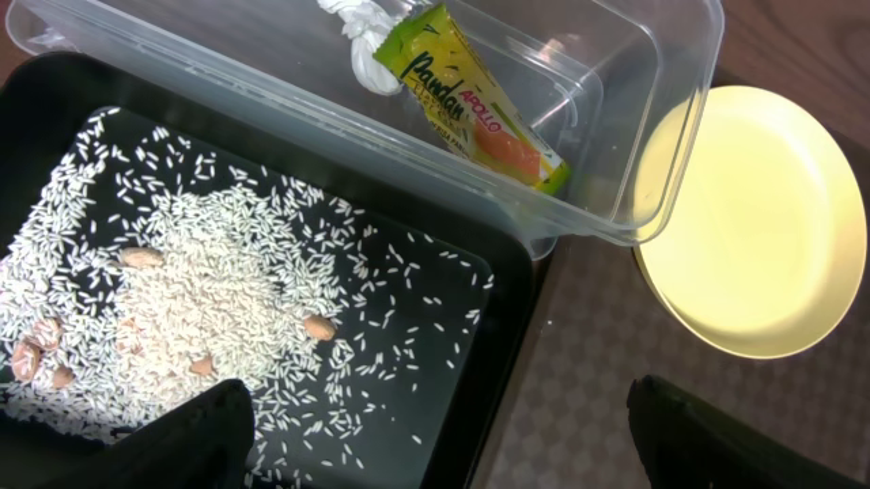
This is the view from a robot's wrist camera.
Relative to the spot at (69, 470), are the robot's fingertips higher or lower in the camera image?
Higher.
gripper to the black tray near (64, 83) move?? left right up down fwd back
Left 18.5 cm / up 4.9 cm / forward 15.9 cm.
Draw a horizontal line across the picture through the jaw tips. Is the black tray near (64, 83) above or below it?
Above.
